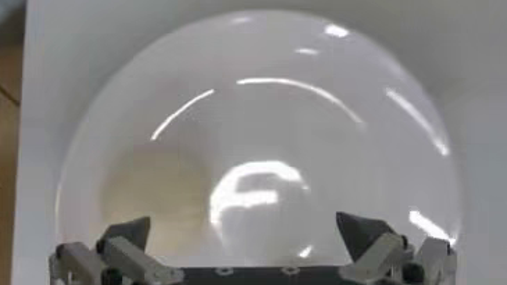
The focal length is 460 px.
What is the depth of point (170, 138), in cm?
34.5
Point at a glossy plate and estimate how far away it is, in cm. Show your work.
Position in the image: (264, 125)
Edges: (74, 138), (447, 138)
Size in pixels = 447 - 74 = 373 px
Actual size: about 27.7 cm
Depth = focal length * actual size / size in pixels = 460 * 27.7 / 373 = 34.2 cm
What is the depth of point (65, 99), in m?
0.343
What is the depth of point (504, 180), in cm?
38.9
